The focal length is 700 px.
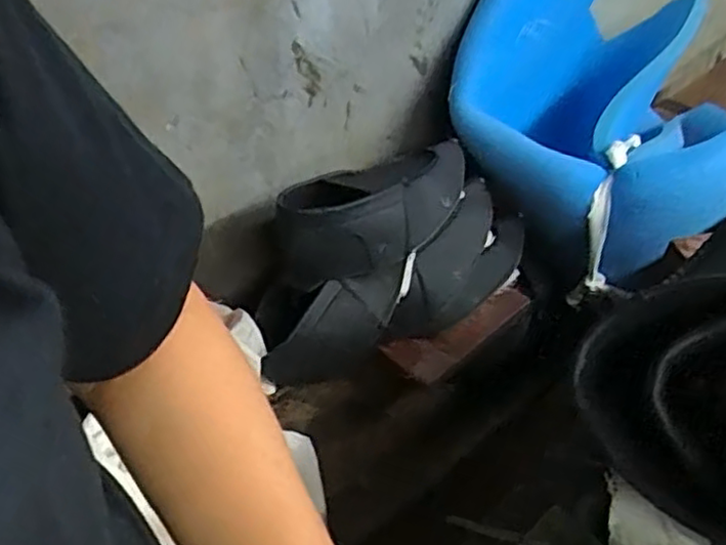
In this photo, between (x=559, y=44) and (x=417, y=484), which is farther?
(x=559, y=44)

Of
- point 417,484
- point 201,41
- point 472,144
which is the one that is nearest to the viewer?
point 201,41

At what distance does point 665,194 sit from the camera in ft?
2.530

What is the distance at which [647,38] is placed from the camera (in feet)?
3.539

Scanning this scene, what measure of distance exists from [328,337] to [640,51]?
2.247 feet

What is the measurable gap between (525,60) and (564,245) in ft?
1.018

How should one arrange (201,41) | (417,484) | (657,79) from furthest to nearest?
(657,79), (417,484), (201,41)

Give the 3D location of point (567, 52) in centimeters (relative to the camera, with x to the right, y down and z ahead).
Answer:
(30.5, -32.8, 106.9)

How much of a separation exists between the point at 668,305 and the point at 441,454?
1.695ft

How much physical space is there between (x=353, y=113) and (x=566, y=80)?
375 mm

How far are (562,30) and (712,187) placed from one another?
14.23 inches

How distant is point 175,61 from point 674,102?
3.097 ft

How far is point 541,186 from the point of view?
2.833ft

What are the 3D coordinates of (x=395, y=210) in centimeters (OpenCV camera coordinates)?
(3.4, -6.5, 74.6)

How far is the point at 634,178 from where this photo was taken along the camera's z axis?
0.773 metres

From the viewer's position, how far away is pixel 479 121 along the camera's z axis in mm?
885

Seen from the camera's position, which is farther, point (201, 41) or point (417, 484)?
point (417, 484)

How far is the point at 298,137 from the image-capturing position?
2.847 ft

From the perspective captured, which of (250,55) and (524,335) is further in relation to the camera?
(524,335)

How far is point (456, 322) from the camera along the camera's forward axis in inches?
32.05

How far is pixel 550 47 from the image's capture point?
1.044 meters

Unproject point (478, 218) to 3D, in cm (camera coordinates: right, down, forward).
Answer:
(13.6, -6.4, 84.1)

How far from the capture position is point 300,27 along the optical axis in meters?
0.788
